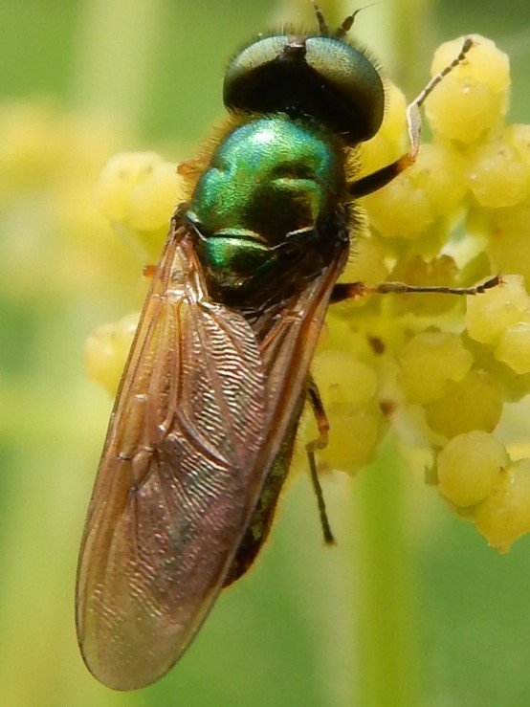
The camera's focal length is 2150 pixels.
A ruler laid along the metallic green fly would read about 0.01 m.
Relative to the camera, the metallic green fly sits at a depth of 0.03 m.
